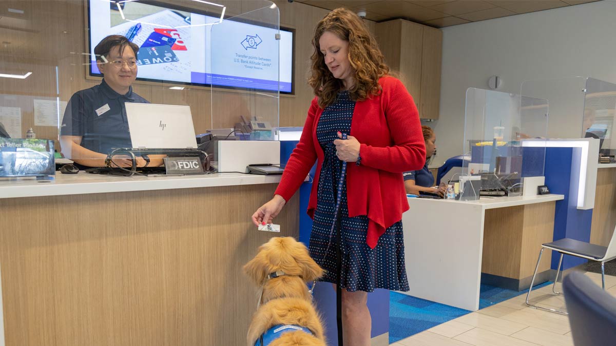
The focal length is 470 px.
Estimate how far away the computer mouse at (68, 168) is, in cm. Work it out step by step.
Edge pixels: (59, 169), (79, 169)
Actual size ≈ 8.1 cm
Size in the image = 79 - 59 = 20 px
Distance = focal length * actual size / size in the image = 470 * 8.1 / 20 = 190.3 cm
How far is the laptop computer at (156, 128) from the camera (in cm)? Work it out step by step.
Edge pixels: (128, 125), (193, 125)
Actual size ≈ 29.1 cm
Size in the image = 193 - 128 = 65 px
Distance = focal length * actual size / size in the image = 470 * 29.1 / 65 = 210.4 cm
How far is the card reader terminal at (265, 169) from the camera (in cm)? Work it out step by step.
Edge pixels: (246, 169), (283, 169)
Actual size ≈ 16.4 cm
Size in the image = 283 - 246 = 37 px
Distance = focal length * actual size / size in the image = 470 * 16.4 / 37 = 208.3 cm
